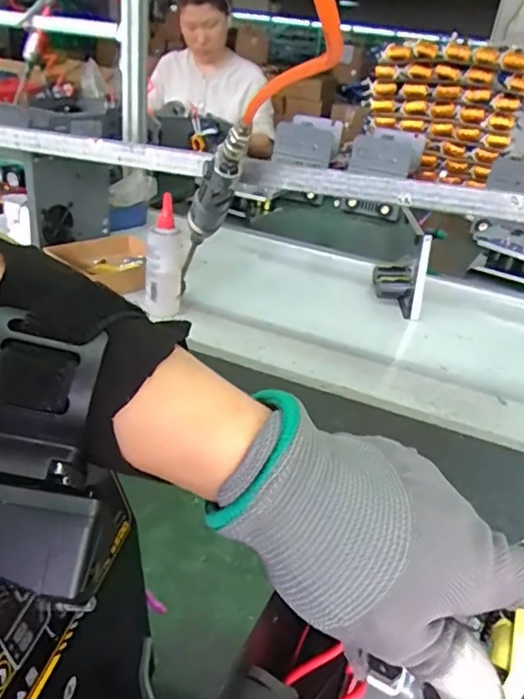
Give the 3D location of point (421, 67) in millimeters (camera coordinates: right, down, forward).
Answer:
(439, -773, 1481)

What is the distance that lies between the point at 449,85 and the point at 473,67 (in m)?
0.072

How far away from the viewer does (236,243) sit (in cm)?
109.6

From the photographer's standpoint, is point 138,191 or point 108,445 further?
point 138,191

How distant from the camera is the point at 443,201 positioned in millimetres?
528

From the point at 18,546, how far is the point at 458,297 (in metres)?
1.063

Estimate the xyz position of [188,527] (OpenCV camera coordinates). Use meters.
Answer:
(-0.064, 0.155, 0.468)

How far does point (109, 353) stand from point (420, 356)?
0.748m

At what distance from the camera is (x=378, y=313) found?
949mm

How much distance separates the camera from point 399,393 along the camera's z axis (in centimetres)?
71.6

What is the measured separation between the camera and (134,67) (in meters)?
1.026

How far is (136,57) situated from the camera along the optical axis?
1.022m

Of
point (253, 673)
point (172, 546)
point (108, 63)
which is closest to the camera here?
point (253, 673)

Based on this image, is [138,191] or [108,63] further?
[108,63]

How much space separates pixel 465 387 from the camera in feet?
2.473

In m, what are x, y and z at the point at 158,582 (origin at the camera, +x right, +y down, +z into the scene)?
(-0.082, 0.183, 0.424)

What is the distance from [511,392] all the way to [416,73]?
3.622 feet

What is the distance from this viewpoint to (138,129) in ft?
3.690

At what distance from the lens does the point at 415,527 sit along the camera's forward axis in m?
0.181

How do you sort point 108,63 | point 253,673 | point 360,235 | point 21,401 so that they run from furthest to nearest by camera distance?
1. point 108,63
2. point 360,235
3. point 253,673
4. point 21,401

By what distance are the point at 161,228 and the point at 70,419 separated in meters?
0.626

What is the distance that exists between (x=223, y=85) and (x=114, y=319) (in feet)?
5.650

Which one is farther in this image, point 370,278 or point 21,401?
point 370,278
